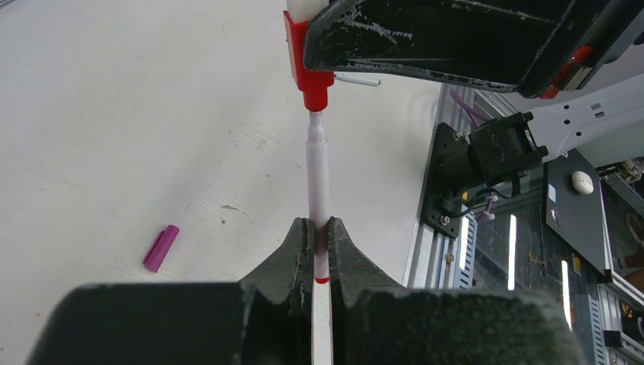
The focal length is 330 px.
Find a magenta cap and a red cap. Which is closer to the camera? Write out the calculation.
Magenta cap: at (162, 245), depth ≈ 28.5 cm
Red cap: at (314, 81), depth ≈ 11.0 cm
Compare the depths: 11.0 < 28.5
Closer to the camera: red cap
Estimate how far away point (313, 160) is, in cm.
12.8
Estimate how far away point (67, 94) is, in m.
0.292
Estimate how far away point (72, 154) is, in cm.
27.9
